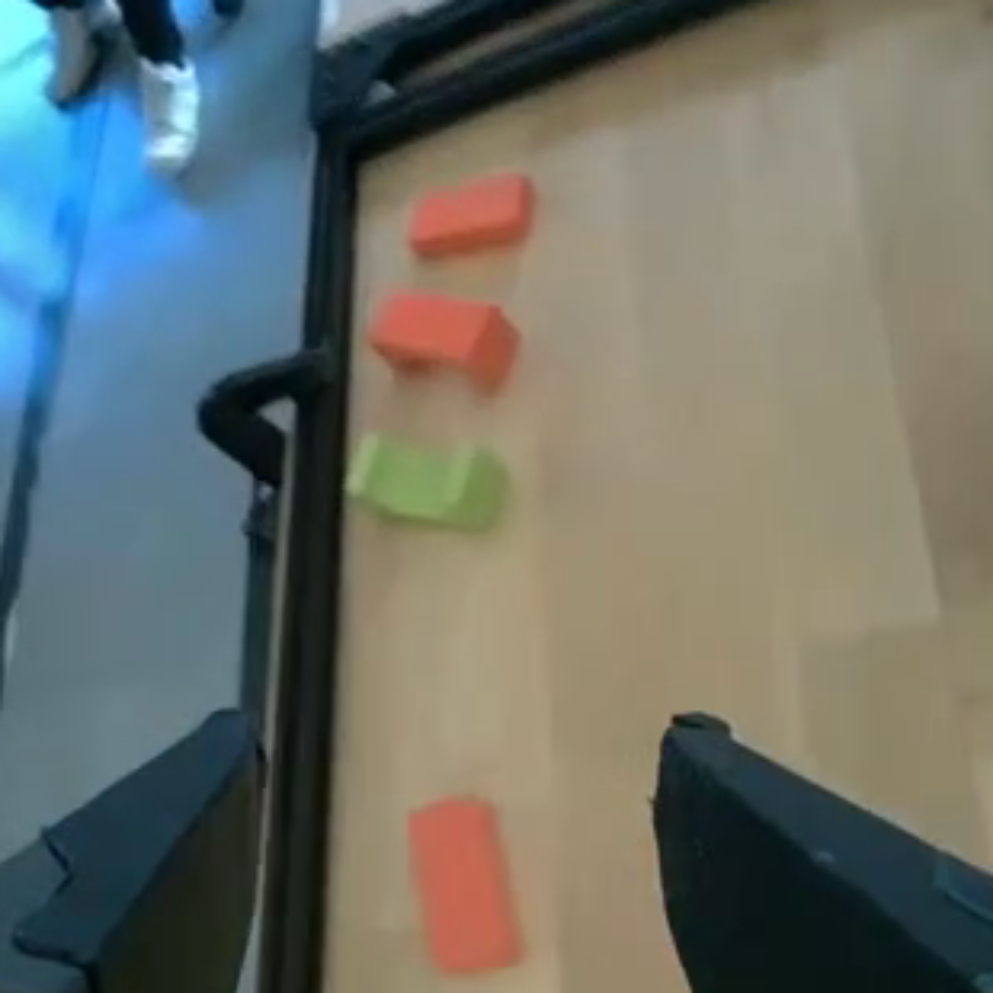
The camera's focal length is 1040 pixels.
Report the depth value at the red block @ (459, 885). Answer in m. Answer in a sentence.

Looking through the camera, the red block @ (459, 885) is about 0.389 m away.

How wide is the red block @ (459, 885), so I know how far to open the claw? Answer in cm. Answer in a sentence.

Edge to edge, the red block @ (459, 885) spans 3.7 cm.

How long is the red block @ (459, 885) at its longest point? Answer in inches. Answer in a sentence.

The longest measurement of the red block @ (459, 885) is around 2.5 in.

